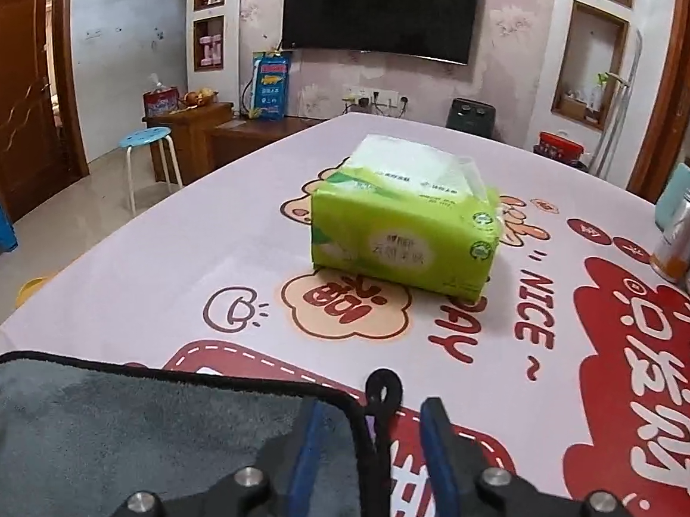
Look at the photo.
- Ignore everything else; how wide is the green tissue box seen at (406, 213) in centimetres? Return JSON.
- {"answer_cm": 13.2}
